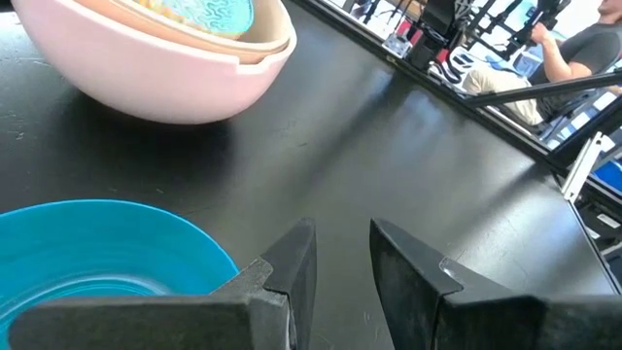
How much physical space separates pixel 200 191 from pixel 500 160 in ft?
1.810

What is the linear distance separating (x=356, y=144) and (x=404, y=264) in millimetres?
320

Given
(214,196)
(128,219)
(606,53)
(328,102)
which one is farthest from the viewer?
(606,53)

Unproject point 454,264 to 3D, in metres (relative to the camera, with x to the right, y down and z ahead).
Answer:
(0.032, 0.020, 0.071)

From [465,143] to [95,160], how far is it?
0.549 meters

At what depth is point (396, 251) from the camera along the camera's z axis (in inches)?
3.15

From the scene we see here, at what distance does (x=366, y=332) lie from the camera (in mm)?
214

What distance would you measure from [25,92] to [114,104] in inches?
2.71

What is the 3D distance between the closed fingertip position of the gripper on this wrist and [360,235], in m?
0.173

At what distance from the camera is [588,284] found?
0.400 m

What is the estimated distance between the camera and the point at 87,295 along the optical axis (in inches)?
6.30

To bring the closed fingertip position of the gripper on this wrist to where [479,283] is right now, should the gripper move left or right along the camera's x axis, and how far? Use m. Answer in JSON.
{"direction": "right", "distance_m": 0.023}

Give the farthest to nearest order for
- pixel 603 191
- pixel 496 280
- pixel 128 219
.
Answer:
pixel 603 191 → pixel 496 280 → pixel 128 219

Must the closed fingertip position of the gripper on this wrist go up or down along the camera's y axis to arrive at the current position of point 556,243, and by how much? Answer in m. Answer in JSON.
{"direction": "down", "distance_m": 0.073}

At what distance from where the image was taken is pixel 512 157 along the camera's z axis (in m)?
0.634

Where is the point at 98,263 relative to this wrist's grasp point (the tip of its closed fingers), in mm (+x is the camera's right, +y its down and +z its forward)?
(-122, 25, 53)

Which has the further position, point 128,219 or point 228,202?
point 228,202

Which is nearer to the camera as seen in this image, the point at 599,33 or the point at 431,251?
the point at 431,251

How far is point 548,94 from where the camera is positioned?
1.982 feet

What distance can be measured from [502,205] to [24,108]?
1.753ft

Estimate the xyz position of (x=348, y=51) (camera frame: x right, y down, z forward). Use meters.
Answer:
(0.069, -0.255, 0.629)

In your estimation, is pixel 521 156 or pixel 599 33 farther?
pixel 599 33

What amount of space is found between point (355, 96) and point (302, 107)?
130 mm

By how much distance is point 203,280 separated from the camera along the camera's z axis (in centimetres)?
16.9

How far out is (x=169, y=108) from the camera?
21.3 centimetres

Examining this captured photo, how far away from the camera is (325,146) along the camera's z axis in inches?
13.85

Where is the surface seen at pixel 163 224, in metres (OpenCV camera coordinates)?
(-0.080, 0.024, 0.168)
